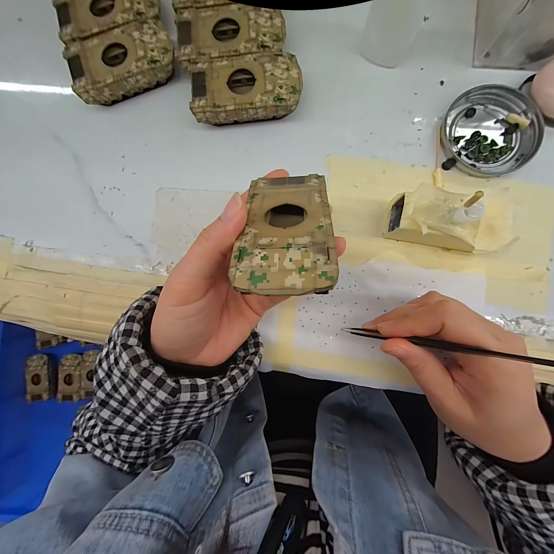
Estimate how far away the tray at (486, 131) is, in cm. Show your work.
Endpoints: (440, 131), (544, 131)
Actual size ≈ 9.2 cm
Apparent size = 544 - 440 = 104 px
Focal length ≈ 230 px
Distance from the camera = focal length × actual size / apparent size = 230 × 9.2 / 104 = 20.3 cm
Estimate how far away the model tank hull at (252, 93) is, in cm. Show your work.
Endpoints: (191, 94), (303, 82)
Actual size ≈ 10.3 cm
Apparent size = √((303 - 191)² + (94 - 82)²) = 113 px
Distance from the camera = focal length × actual size / apparent size = 230 × 10.3 / 113 = 21.0 cm
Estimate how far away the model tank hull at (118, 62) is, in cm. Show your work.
Endpoints: (71, 79), (172, 46)
Actual size ≈ 10.2 cm
Apparent size = √((172 - 71)² + (79 - 46)²) = 106 px
Distance from the camera = focal length × actual size / apparent size = 230 × 10.2 / 106 = 22.1 cm
